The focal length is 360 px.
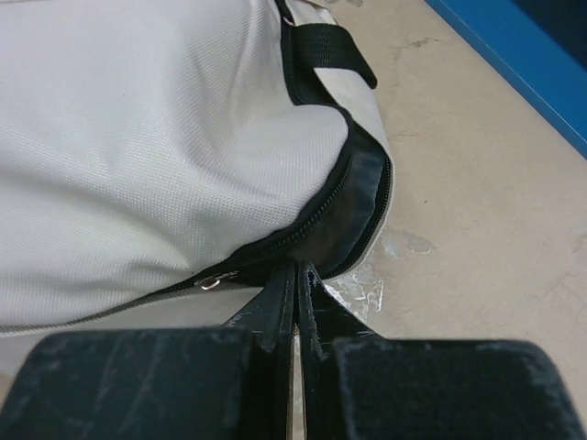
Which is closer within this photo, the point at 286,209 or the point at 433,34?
the point at 286,209

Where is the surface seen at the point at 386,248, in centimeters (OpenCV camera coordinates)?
(6.7, 1.8, 28.4)

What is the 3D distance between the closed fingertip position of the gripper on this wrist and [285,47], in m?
0.128

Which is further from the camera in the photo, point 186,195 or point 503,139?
point 503,139

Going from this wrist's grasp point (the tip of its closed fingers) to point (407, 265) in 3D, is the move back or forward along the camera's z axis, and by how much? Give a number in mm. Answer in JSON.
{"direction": "forward", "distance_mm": 133}

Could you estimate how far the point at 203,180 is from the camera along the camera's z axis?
0.126 meters

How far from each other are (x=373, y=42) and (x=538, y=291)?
0.255m

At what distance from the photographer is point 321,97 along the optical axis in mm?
209

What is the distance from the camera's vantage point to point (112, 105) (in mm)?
134

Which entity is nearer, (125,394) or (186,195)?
(125,394)

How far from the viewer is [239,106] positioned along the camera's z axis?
15.8 centimetres

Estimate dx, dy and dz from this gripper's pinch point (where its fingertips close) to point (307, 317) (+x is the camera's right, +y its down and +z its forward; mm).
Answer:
(3, 4, -63)

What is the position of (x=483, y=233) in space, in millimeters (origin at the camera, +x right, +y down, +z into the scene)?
(149, 6, 293)

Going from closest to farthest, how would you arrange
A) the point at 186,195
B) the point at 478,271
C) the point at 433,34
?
the point at 186,195 < the point at 478,271 < the point at 433,34

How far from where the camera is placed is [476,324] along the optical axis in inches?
10.84

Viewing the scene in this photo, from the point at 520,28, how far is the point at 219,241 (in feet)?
1.176

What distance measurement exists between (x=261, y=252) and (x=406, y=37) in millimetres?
294

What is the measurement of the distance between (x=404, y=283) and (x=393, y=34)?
228 mm

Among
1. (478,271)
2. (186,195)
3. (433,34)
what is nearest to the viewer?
(186,195)

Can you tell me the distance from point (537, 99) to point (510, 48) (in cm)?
5.3

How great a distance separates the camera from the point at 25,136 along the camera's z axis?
0.127m

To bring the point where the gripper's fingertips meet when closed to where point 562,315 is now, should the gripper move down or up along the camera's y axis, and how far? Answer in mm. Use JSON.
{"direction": "down", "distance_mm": 53}

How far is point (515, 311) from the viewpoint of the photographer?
28.0 cm

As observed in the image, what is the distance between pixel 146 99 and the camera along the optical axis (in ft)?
0.437

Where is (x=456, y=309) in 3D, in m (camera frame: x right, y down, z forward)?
(0.120, 0.065, 0.277)

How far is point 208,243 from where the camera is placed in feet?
0.430

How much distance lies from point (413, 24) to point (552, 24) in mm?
129
